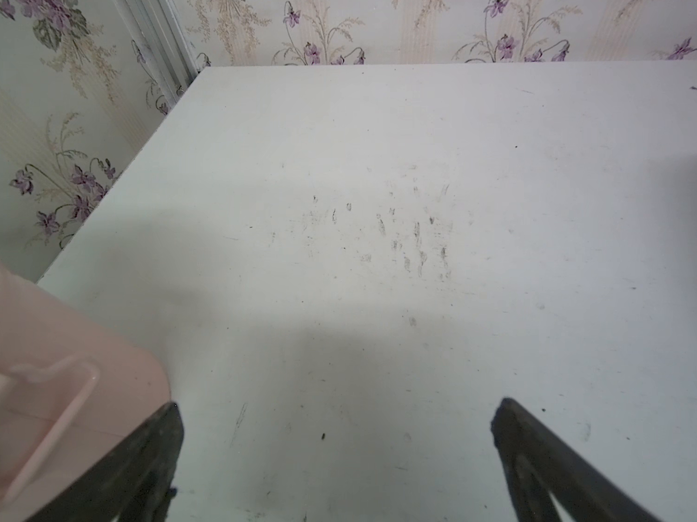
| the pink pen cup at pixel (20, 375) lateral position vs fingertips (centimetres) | left by 9.8 |
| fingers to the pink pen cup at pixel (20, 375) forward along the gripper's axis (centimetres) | 0.5 |
